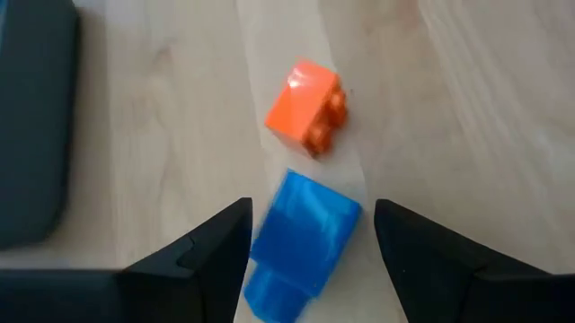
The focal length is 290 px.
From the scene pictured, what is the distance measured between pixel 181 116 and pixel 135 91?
41 mm

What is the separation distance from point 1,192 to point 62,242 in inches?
1.88

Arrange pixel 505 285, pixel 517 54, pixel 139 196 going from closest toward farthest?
pixel 505 285, pixel 517 54, pixel 139 196

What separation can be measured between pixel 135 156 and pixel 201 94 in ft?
0.18

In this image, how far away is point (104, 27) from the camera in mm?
201

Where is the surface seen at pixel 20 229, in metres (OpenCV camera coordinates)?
(-0.143, 0.035, 0.153)

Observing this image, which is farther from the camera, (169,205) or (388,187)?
(169,205)

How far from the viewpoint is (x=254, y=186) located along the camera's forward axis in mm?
150

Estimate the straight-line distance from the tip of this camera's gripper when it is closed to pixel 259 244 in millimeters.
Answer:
25

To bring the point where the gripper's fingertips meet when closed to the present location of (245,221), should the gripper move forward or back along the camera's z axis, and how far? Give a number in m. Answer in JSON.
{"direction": "back", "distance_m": 0.019}

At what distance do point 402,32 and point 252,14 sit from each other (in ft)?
0.28

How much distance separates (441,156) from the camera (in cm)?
13.1

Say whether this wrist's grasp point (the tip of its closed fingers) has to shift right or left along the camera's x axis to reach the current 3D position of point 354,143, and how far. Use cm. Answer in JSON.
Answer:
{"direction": "right", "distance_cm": 2.1}

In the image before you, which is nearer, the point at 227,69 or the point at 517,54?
the point at 517,54

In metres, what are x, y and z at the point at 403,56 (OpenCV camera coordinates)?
(0.057, -0.054, 0.145)

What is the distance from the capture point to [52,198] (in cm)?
16.7

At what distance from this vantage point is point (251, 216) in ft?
0.29

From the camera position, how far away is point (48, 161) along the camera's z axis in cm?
16.7

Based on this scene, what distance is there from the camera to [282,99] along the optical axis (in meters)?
0.12

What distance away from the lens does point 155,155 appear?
169mm

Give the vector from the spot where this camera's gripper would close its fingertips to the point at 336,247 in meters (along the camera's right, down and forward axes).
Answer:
(0.007, 0.012, -0.002)

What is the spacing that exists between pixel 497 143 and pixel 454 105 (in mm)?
25

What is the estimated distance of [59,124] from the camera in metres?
0.18

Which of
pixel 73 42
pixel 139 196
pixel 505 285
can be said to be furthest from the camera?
pixel 73 42

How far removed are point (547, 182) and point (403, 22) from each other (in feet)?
0.32

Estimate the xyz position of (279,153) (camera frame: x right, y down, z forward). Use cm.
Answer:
(-0.5, -0.5, 15.0)
